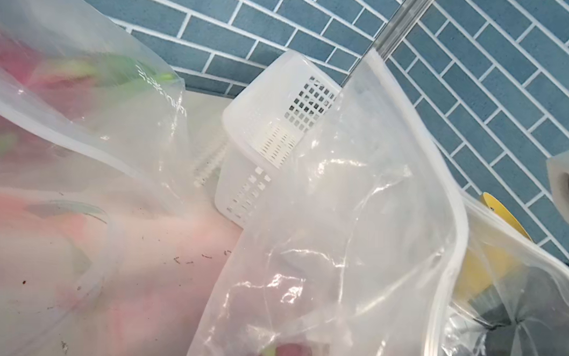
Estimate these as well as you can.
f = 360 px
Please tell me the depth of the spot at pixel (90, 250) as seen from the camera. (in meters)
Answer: 0.298 m.
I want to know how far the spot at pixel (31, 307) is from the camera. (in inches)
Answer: 9.8 in.
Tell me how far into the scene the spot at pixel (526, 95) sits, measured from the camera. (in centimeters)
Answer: 59.4 cm.
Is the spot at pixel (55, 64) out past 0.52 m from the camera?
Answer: No.
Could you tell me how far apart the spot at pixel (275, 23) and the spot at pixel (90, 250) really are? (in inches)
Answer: 16.3 in.
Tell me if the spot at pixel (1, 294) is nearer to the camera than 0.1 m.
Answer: No.
